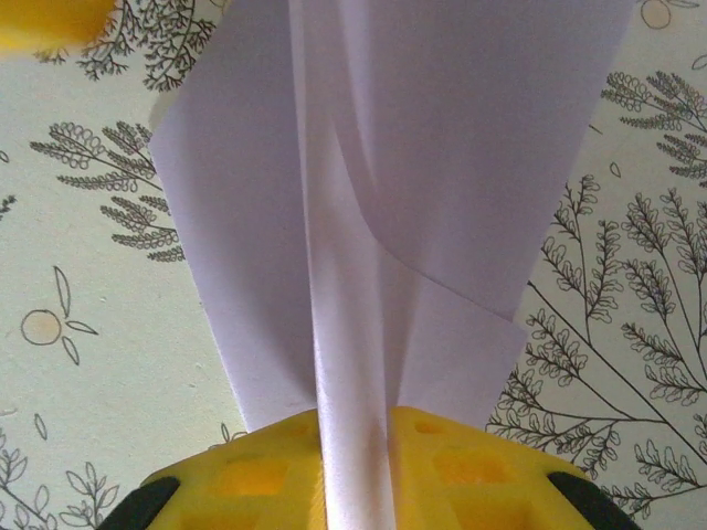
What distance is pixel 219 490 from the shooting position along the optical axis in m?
0.06

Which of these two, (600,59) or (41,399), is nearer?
(41,399)

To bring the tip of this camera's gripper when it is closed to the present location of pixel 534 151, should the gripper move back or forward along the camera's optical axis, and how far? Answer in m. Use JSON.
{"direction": "forward", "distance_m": 0.019}

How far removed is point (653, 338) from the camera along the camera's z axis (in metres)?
0.11

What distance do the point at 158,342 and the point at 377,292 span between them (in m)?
0.05

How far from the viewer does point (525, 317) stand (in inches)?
4.22

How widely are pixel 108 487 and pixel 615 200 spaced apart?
0.14 meters

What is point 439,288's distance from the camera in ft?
0.34

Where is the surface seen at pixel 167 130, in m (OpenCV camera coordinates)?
(-0.046, -0.032, 0.104)

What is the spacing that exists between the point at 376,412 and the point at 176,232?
63 millimetres

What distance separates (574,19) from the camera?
0.12 meters

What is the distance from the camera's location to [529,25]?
116 mm

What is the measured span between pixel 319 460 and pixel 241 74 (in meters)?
0.09

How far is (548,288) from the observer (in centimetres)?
10.9

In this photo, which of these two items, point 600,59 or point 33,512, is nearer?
point 33,512

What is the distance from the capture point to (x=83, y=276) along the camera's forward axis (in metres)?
0.10

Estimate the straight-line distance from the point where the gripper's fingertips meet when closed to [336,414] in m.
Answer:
0.008

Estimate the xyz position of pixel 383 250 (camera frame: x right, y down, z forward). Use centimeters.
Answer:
(0.7, -0.4, 10.4)

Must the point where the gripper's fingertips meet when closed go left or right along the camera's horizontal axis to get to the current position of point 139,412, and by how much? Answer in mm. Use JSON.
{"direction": "left", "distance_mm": 50}

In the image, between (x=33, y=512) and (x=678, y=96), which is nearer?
(x=33, y=512)

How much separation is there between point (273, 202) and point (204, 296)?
0.03 metres

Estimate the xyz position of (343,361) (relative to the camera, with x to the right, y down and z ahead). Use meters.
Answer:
(-0.003, 0.022, 0.100)

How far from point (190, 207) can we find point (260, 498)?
68mm

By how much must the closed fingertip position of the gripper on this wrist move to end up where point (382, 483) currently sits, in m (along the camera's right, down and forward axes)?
(0.005, 0.014, 0.004)

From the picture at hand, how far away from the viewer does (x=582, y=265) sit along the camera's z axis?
0.11 metres
